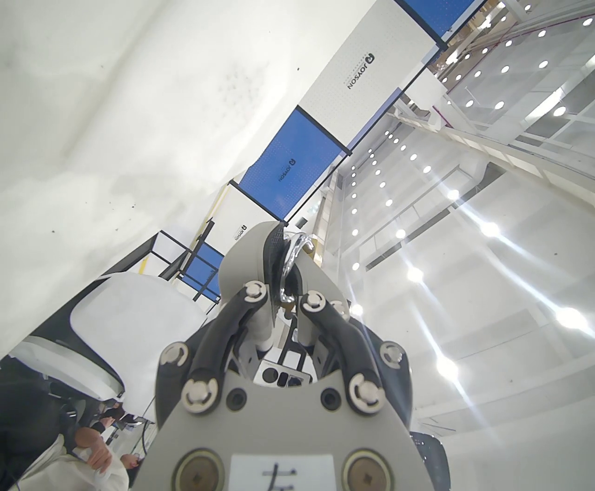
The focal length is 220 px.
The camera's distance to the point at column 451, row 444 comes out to 5.8 metres.
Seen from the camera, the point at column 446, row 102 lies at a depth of 8.1 metres.
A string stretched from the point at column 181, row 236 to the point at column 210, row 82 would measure 3.6 metres.
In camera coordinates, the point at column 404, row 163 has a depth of 10.5 metres.
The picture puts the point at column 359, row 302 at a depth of 9.9 metres.
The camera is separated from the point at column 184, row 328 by 0.4 metres.
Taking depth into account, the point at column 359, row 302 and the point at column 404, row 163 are 6.9 metres apart.
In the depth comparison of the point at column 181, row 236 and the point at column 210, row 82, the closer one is the point at column 210, row 82.
